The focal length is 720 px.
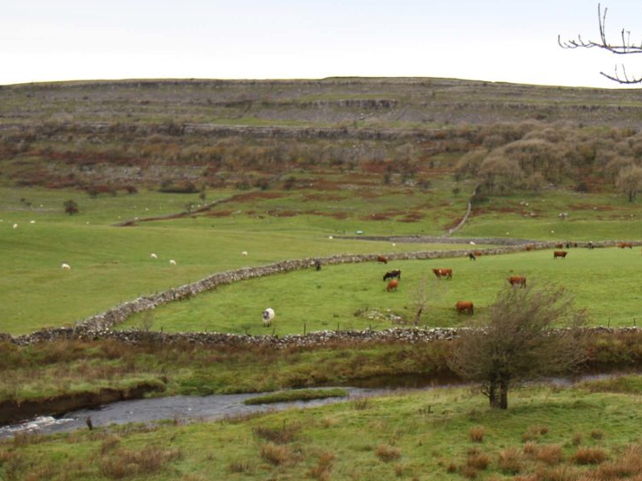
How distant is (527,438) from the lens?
1883 centimetres

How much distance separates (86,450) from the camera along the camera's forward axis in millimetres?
20060

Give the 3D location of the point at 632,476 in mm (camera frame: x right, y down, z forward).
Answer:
(6521, 4965, 14423)

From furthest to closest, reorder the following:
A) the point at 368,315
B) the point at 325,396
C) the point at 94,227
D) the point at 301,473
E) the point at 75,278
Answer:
the point at 94,227 > the point at 75,278 > the point at 368,315 > the point at 325,396 > the point at 301,473

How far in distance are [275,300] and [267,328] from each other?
4.75 meters

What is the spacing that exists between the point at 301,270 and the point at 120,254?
12.4 metres

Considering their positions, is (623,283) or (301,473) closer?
(301,473)

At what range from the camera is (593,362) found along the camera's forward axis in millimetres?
30447

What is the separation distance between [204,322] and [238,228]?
137 feet

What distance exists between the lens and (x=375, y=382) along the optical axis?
29745mm

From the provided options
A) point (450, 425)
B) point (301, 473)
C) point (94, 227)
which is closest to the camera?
point (301, 473)

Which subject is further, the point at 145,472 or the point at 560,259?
the point at 560,259

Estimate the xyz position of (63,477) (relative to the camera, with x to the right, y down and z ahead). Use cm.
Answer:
(-577, 541, 1763)

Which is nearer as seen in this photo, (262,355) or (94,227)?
(262,355)

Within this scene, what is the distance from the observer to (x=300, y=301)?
40121 millimetres

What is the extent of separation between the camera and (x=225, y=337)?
34059 mm

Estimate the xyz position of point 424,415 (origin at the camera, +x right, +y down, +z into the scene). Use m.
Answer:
(3.27, 5.48, 22.33)

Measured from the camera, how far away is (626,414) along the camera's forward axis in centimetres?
2029

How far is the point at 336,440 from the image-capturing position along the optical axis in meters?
20.1

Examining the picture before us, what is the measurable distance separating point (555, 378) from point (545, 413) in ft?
27.7

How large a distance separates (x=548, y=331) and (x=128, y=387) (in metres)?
16.1

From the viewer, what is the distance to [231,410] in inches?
1027

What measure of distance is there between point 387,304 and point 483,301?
520cm
